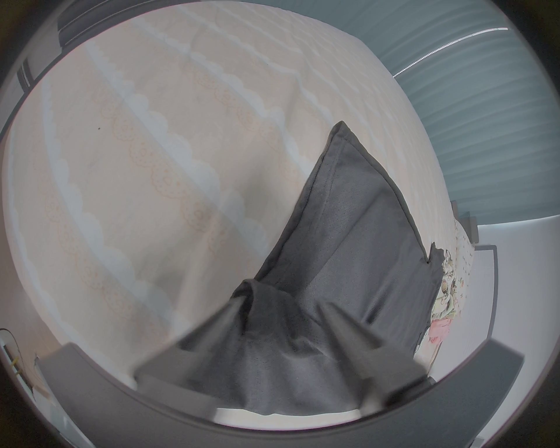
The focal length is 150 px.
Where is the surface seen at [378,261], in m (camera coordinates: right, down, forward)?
(0.122, 0.046, 0.163)

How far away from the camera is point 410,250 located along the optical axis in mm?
210

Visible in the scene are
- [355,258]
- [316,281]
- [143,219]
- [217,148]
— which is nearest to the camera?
[143,219]

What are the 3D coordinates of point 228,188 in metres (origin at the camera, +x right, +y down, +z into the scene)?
(-0.034, -0.024, 0.097)

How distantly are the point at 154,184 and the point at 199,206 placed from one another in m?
0.03

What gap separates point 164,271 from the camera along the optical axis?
0.246 feet

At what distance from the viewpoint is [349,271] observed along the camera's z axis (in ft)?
0.45

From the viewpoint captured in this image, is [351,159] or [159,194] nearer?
[159,194]

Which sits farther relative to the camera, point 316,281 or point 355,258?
point 355,258

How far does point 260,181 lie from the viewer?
108 mm

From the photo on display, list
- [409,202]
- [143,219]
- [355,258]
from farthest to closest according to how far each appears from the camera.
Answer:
[409,202], [355,258], [143,219]

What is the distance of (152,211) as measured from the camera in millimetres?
74

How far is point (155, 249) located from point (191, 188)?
0.04 m

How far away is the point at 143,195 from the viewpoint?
2.83 inches

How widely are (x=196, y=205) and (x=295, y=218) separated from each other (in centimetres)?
7.2

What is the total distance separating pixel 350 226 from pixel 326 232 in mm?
34

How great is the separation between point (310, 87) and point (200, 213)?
0.20 m

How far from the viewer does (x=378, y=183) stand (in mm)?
168

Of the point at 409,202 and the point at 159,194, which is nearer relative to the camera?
the point at 159,194

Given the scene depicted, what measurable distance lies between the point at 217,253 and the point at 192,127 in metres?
0.09

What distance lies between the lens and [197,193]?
0.09 meters

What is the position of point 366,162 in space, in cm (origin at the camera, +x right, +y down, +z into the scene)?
(10.8, -7.7, 16.3)

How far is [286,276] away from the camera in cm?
10.6
